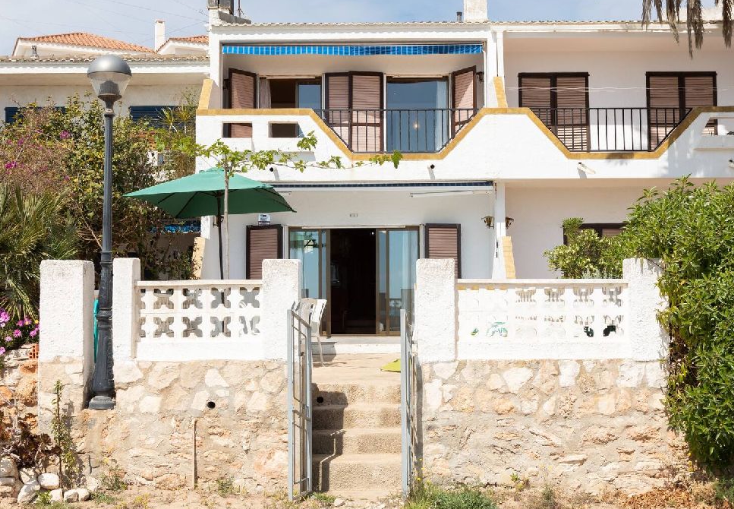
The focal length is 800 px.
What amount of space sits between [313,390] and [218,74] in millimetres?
8764

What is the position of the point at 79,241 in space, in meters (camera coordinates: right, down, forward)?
(-4.20, -0.19, 11.64)

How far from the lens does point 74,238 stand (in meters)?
10.0

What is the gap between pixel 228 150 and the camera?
11.9 metres

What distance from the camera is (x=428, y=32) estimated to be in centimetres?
1597

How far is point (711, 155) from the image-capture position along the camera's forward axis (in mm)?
15310

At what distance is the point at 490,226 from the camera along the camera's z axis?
1599 centimetres

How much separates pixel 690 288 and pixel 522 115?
7.63 metres

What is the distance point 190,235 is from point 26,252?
708cm

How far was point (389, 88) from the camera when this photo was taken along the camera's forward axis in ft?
57.8

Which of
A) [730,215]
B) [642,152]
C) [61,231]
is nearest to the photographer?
[730,215]

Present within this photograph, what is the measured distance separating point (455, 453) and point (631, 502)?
1882 millimetres

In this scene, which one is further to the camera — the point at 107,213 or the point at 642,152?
the point at 642,152

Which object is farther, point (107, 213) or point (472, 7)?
point (472, 7)

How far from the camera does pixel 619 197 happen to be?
54.4ft

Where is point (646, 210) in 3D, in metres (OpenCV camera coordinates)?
(3.17, -0.50, 9.19)

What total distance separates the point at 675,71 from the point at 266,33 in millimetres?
8776

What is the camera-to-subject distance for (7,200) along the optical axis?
947 cm

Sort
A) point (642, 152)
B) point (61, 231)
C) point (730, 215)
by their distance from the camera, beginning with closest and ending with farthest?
point (730, 215) → point (61, 231) → point (642, 152)

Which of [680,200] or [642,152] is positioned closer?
[680,200]

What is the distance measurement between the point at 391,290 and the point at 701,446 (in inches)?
339

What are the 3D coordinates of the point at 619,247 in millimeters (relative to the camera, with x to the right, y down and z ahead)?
(2979, -88, 9586)

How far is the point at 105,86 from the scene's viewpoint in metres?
8.88
